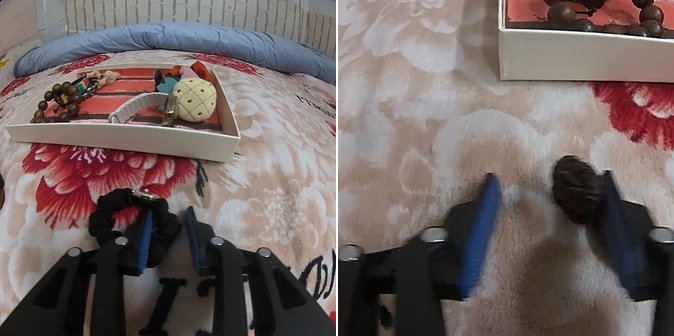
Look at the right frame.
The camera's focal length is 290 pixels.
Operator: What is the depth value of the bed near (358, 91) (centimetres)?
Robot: The depth is 16.4 centimetres.
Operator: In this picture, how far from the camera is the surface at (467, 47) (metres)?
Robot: The camera is 0.184 metres from the surface at (467, 47).
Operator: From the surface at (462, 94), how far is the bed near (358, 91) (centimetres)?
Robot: About 6.9 centimetres, straight-line.
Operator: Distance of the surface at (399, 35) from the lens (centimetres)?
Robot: Looks like 18.9 centimetres.
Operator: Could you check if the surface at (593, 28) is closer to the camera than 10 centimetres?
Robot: No.
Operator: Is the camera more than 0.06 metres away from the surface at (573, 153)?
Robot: Yes.
